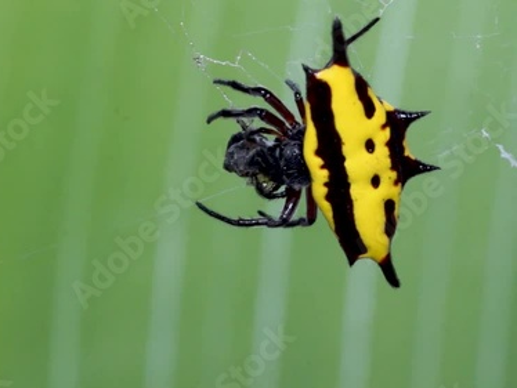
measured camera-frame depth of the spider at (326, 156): 5.1 cm.
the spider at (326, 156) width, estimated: 1.2 cm.
